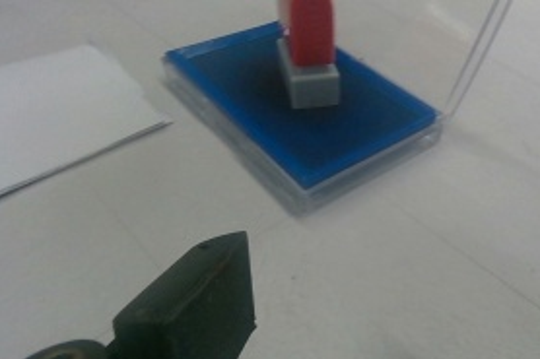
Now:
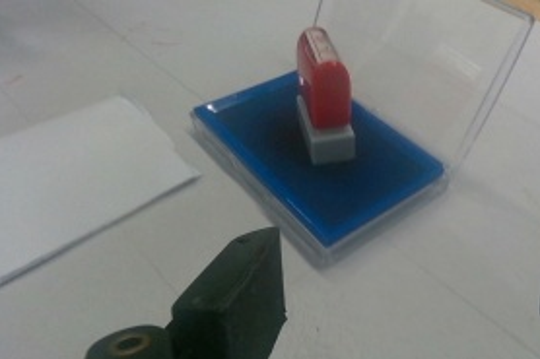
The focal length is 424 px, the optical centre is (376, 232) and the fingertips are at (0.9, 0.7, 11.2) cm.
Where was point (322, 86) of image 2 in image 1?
[303, 21]
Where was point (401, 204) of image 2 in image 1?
[388, 149]
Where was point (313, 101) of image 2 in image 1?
[294, 37]
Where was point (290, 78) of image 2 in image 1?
[273, 28]
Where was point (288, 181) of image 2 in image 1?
[265, 125]
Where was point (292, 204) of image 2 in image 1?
[268, 147]
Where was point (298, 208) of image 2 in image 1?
[274, 151]
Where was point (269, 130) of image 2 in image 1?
[247, 77]
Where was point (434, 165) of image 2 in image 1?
[424, 112]
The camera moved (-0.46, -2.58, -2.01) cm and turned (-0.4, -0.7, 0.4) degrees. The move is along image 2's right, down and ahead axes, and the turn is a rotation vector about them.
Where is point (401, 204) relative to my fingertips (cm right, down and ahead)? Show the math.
In image 1: (388, 149)
Lens distortion: small
Without the rotation = (388, 149) rotated by (0.4, 0.7, -0.4) degrees = (393, 146)
Disparity in y = 146 - 204 = -58 px
Pixels from centre = 146 - 232 = -86 px
Depth = (focal length * move down - pixels from centre * move ahead) / disparity = (424 * (-2.58) - (-86) * (-2.01)) / (-58) = (-1093.92 - 172.86) / (-58) = -1266.78 / (-58) = 21.8 cm
Right of the camera = (x - centre x) * depth / focal length = (401 - 376) * 21.8 / 424 = 1.3 cm
Down from the camera = (y - centre y) * depth / focal length = (204 - 232) * 21.8 / 424 = -1.4 cm
From the fingertips = (right, down, depth) - fingertips = (1.3, -1.4, 21.8) - (0.9, 0.7, 11.2) = (0.4, -2.1, 10.6) cm
Is that point where the fingertips would close? no
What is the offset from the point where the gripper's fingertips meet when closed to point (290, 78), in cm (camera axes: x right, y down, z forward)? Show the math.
In image 1: (273, 28)
Lens distortion: small
Without the rotation = (273, 28) rotated by (0.4, 0.7, -0.4) degrees = (277, 26)
Disparity in y = 26 - 78 = -52 px
Pixels from centre = 26 - 232 = -206 px
Depth = (focal length * move down - pixels from centre * move ahead) / disparity = (424 * (-2.58) - (-206) * (-2.01)) / (-52) = (-1093.92 - 414.06) / (-52) = -1507.98 / (-52) = 29.0 cm
Right of the camera = (x - centre x) * depth / focal length = (290 - 376) * 29.0 / 424 = -5.9 cm
Down from the camera = (y - centre y) * depth / focal length = (78 - 232) * 29.0 / 424 = -10.5 cm
From the fingertips = (right, down, depth) - fingertips = (-5.9, -10.5, 29.0) - (0.9, 0.7, 11.2) = (-6.8, -11.2, 17.8) cm
Is that point where the fingertips would close? no
